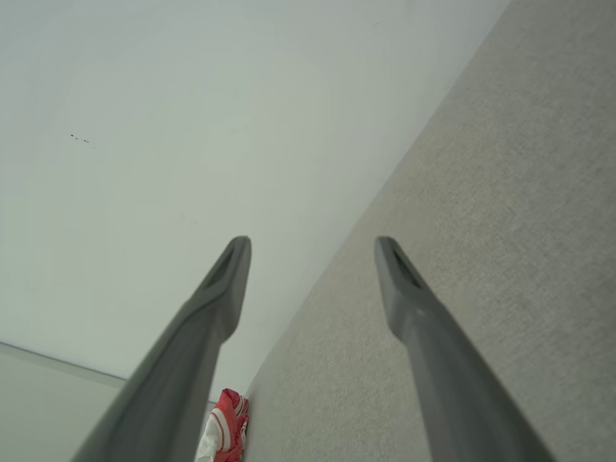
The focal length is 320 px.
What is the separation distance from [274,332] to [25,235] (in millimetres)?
657

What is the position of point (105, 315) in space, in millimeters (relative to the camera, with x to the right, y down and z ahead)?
(-570, 237, 870)

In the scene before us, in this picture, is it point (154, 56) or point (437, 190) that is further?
point (154, 56)

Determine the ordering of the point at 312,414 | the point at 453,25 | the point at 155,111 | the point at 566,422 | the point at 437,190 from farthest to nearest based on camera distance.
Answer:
the point at 155,111 → the point at 453,25 → the point at 312,414 → the point at 437,190 → the point at 566,422

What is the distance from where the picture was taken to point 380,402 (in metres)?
0.25

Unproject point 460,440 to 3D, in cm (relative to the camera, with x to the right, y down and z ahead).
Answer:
(2.7, 3.8, 5.5)

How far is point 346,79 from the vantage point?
1.683ft

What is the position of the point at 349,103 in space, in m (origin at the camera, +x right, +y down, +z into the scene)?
(0.071, -0.220, 0.533)

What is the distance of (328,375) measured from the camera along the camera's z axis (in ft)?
1.13

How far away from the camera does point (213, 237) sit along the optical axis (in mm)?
701

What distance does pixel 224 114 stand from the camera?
0.55 metres

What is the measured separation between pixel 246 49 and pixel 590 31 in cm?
44.6

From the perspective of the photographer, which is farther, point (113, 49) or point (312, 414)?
point (113, 49)

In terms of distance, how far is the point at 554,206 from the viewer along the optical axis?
0.18 metres

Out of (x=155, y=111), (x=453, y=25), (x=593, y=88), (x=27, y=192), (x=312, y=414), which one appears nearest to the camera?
(x=593, y=88)

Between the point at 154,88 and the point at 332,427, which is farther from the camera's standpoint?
the point at 154,88

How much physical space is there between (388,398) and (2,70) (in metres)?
0.79

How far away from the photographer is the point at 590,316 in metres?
0.14

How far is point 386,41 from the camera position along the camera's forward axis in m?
0.48

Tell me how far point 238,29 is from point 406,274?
0.53 meters

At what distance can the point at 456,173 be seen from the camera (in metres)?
0.27

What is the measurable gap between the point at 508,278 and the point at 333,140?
43.6 cm

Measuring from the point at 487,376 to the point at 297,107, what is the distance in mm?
541
